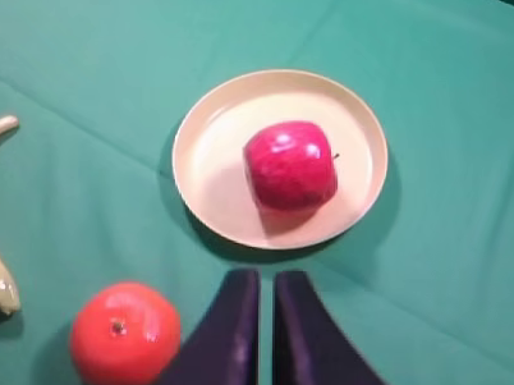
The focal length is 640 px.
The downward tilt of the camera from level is 60 degrees.
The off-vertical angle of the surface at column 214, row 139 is 86 degrees.
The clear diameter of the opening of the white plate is 173 mm.
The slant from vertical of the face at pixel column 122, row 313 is 86 degrees.
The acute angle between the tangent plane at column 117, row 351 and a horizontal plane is 19 degrees.
